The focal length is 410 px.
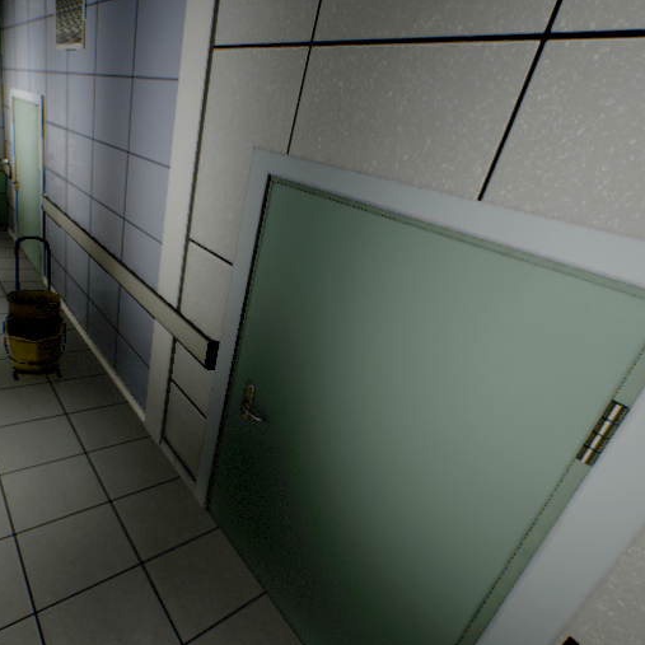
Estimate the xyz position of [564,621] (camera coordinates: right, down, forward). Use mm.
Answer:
(672, 838, 1135)

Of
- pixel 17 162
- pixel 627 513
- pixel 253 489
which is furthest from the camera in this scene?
pixel 17 162

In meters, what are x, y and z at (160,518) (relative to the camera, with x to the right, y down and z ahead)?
(-1.01, 1.23, 2.42)

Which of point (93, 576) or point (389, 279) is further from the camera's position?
point (93, 576)

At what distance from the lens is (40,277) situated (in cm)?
532

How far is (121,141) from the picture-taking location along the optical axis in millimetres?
3097

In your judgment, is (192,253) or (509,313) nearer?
(509,313)

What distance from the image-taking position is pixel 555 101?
112 cm

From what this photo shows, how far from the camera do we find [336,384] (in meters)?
1.69

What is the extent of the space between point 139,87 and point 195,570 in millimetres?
3112

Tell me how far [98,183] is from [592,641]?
4177 mm

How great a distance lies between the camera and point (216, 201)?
88.4 inches

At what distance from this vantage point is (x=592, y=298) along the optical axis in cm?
107

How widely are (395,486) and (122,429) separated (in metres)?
2.41

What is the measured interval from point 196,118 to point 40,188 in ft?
12.9

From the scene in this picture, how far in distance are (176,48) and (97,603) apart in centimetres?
304

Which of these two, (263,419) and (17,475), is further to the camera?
(17,475)

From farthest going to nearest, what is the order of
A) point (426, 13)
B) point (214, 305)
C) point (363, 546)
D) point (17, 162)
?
point (17, 162) → point (214, 305) → point (363, 546) → point (426, 13)

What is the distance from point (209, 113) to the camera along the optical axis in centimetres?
224

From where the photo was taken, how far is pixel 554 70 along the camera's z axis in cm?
112

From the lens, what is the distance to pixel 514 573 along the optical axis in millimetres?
1243

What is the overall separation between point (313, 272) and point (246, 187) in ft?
2.14

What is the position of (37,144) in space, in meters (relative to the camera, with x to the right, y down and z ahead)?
(-3.47, -2.15, 4.87)
